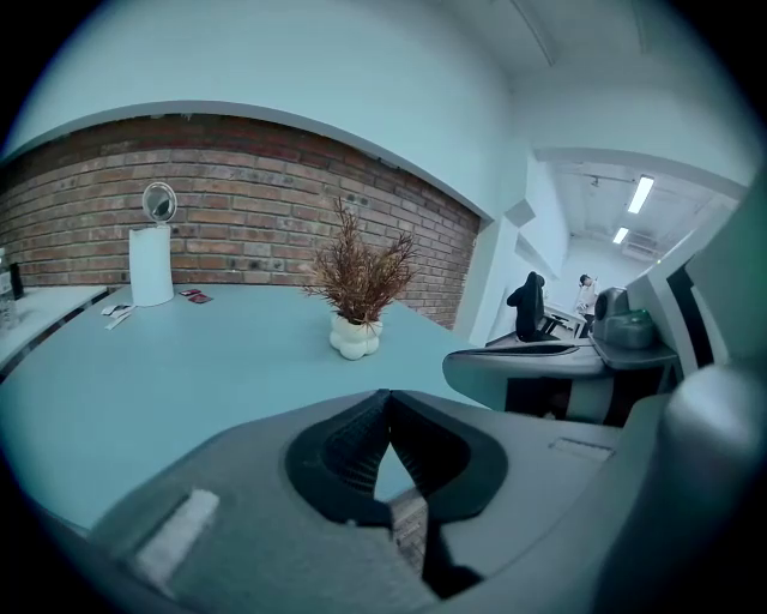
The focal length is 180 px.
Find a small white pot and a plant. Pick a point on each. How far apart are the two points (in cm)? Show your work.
Small white pot: pixel (355, 342), depth ≈ 33.0 cm
Plant: pixel (357, 278), depth ≈ 28.3 cm
Gap across the image ≈ 11.3 cm
Depth gap = 33.0 - 28.3 = 4.7 cm
Distance = √(gap across the image² + depth gap²) = √(11.3² + 4.7²) = 12.2 cm
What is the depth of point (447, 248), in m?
1.212
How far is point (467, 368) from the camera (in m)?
0.113
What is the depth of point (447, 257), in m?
1.238
